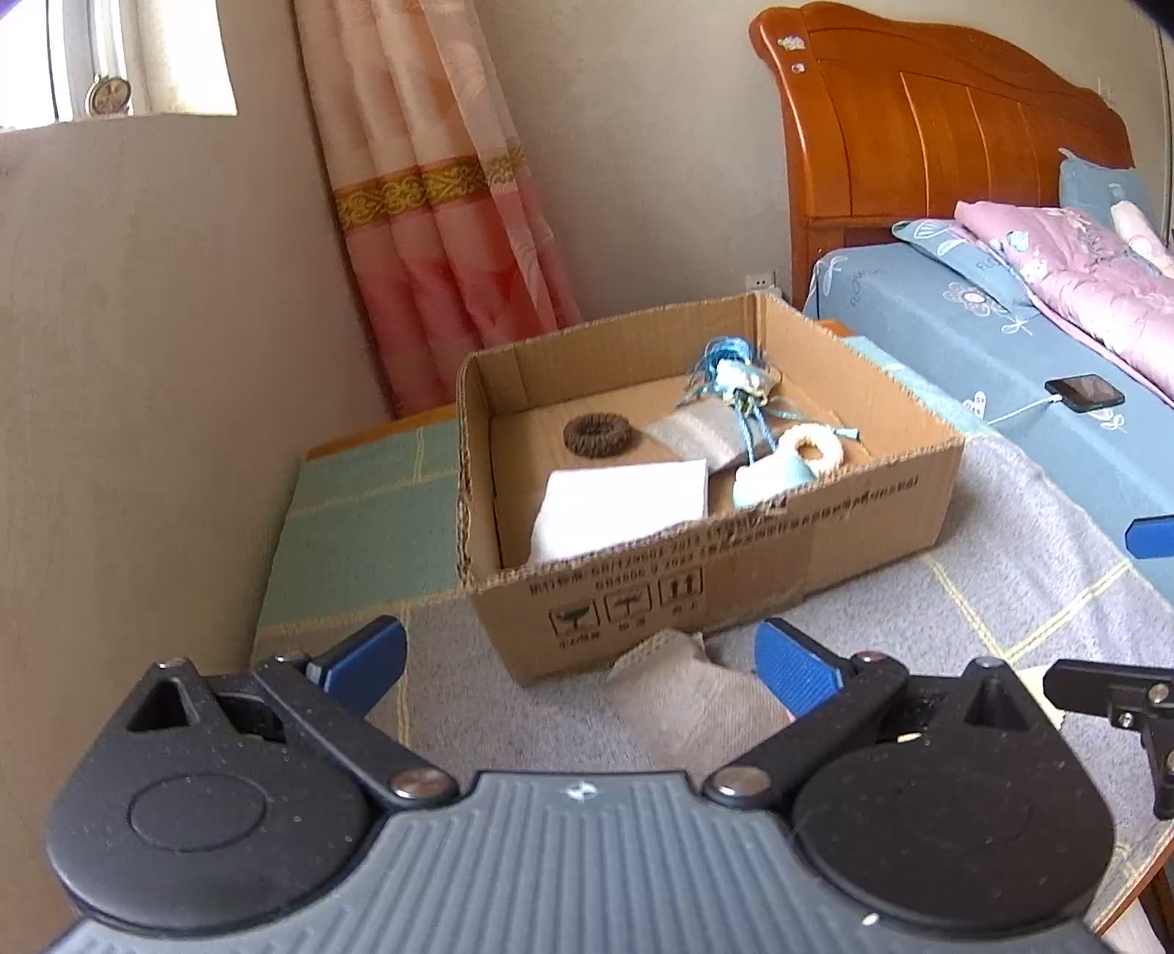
Between the brown scrunchie and the cardboard box at (727, 568), which one has the shorter length in reality?
Answer:
brown scrunchie
Compared with the grey-brown cloth at (695, 713), is the wooden headboard at (902, 120) on the right or the left in the picture?
Answer:
right
The white cloth at (593, 508) stays where it is. Does the wooden headboard at (902, 120) need to move up or down in the image to get there?
Answer:
down
From where the camera sits, is the wooden headboard at (902, 120) farther or closer than the white cloth at (593, 508)?
Answer:
farther
is the grey-brown cloth at (695, 713) down or up from the wooden headboard at (902, 120) in the frame
Answer:
down
If a person carried the wooden headboard at (902, 120) to the cardboard box at (727, 568), would they be moving it farther from the camera or closer to the camera?
Answer:
closer
Does the brown scrunchie appear to the left or to the right of the wooden headboard at (902, 120) in the frame?
Answer:
left
